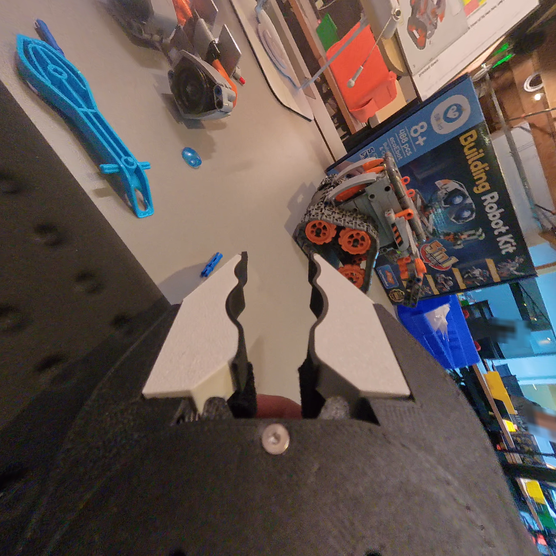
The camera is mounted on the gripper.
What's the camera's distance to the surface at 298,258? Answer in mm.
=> Maybe 269 mm.
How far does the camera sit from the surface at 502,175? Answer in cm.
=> Approximately 33.7 cm.
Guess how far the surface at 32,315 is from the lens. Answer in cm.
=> About 7.9 cm.
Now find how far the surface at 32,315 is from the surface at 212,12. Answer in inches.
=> About 9.7 in apart.
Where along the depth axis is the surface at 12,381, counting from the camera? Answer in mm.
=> I'd say 72 mm.
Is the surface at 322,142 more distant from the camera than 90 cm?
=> Nope.
